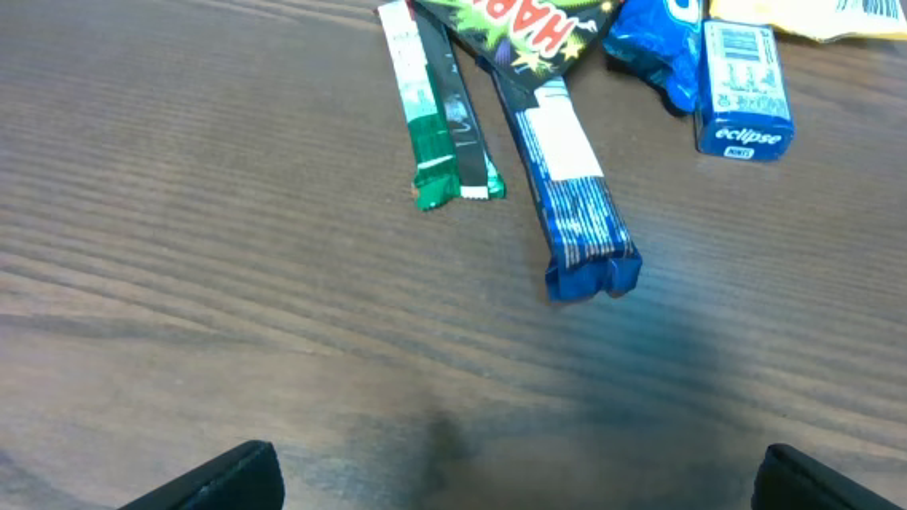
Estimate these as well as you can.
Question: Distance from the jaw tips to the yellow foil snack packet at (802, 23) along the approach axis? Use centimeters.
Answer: 24.2

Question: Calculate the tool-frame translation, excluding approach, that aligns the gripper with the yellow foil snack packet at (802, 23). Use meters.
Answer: 0.157 to the right, 0.078 up

